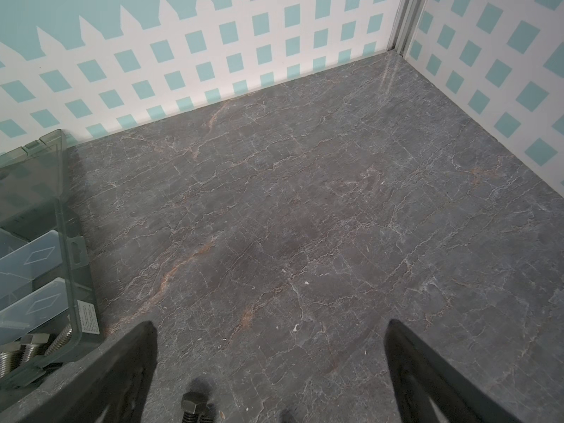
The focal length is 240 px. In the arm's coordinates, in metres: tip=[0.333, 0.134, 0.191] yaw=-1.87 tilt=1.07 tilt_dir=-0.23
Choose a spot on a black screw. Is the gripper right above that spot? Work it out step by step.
Black screw: pixel (195, 404)
Going straight down, the gripper lands at: (289, 359)
Offset right in the image ≈ -0.086 m
Offset up in the image ≈ -0.033 m
Image right, in the arm's axes = (cos(yaw), sin(yaw)) = (cos(-1.87), sin(-1.87)) = (-0.295, -0.956)
Image up, in the arm's axes = (-sin(yaw), cos(yaw)) = (0.956, -0.295)
Move = offset right * image right + offset up * image up = -0.086 * (-0.295, -0.956) + (-0.033) * (0.956, -0.295) = (-0.006, 0.092) m
New position = tip + move = (0.333, 0.134) + (-0.006, 0.092) = (0.327, 0.226) m
Distance to move = sqrt((-0.006)^2 + 0.092^2) = 0.092 m
Lined up (within 0.02 m)? 0.092 >= 0.02, so no
